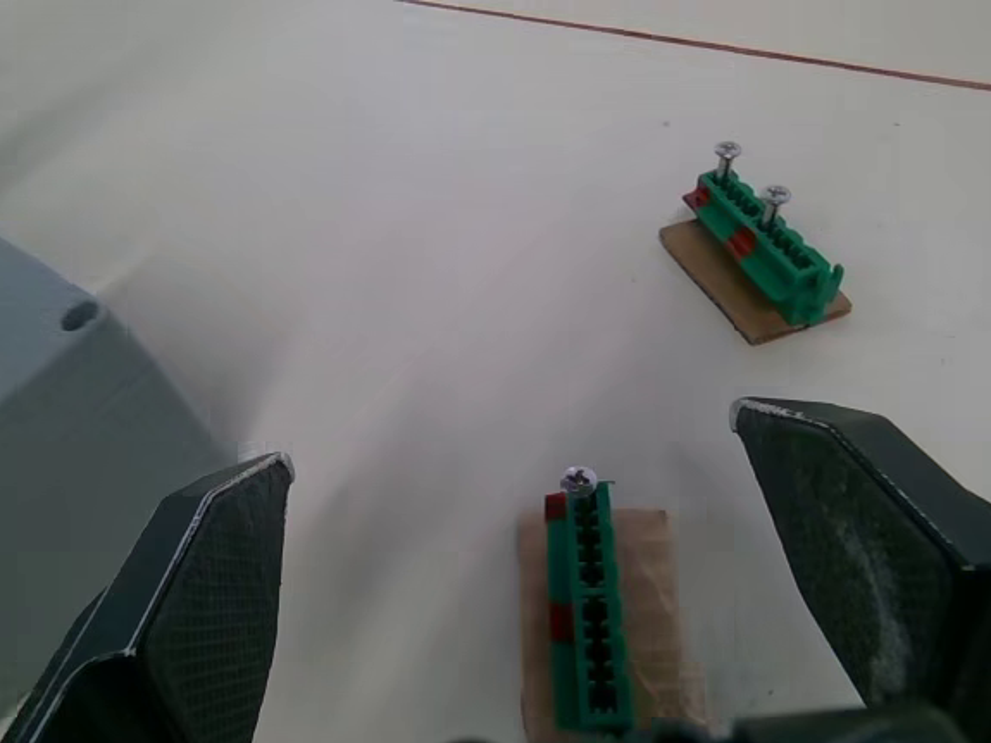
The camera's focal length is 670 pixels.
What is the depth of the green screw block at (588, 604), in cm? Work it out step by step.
Real size ~ 1.3 cm
Edge pixels: (549, 609), (621, 600)
Apparent size = sqrt((621 - 549)**2 + (609 - 600)**2) = 73 px
Distance from the camera = focal length * real size / apparent size = 670 * 1.3 / 73 = 11.9 cm
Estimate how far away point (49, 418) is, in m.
0.11
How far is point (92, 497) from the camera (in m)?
0.12
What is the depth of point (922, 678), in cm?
6.3
